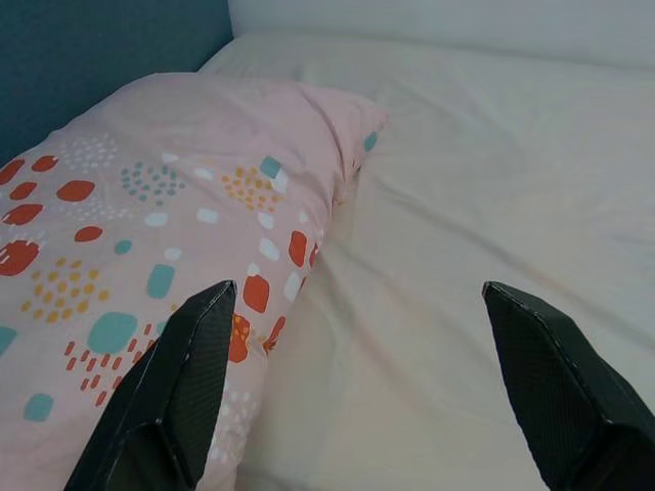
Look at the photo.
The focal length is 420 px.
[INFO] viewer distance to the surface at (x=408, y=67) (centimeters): 80.9
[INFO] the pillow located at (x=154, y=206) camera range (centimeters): 36.2
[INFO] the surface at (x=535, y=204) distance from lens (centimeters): 52.7
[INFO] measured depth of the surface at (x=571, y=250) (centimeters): 47.2
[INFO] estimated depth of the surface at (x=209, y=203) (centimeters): 37.8
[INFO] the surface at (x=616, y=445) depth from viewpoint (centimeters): 6.6
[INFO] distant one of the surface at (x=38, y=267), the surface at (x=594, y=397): surface at (x=38, y=267)
